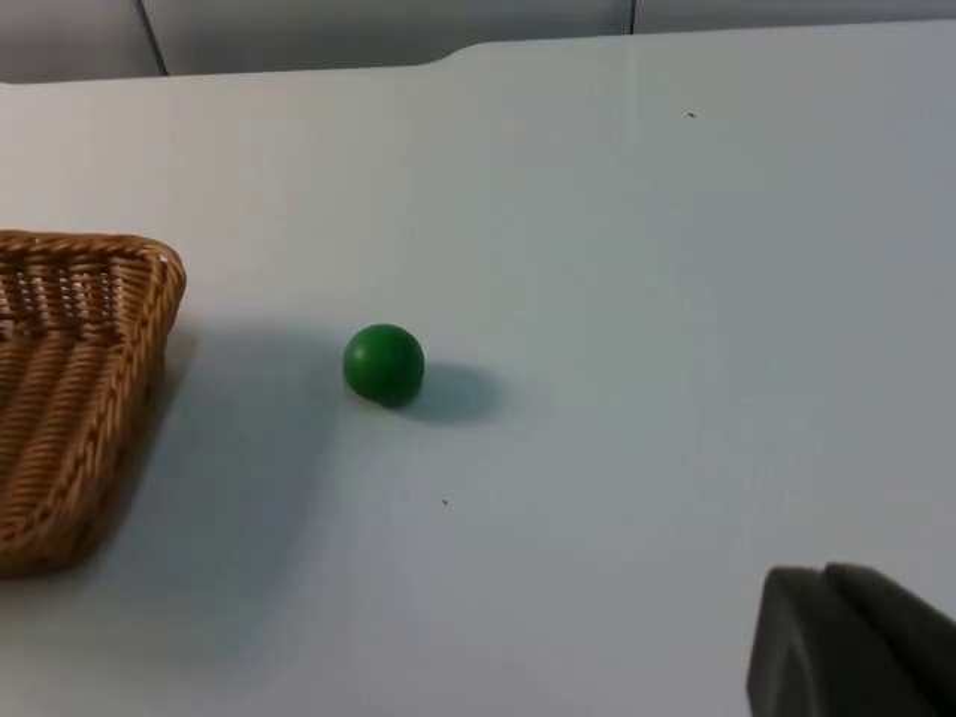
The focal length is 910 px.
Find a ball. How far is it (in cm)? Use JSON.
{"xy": [384, 365], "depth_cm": 47.6}
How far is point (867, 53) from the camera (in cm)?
70.7
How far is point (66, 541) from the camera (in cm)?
42.9
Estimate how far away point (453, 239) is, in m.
0.591
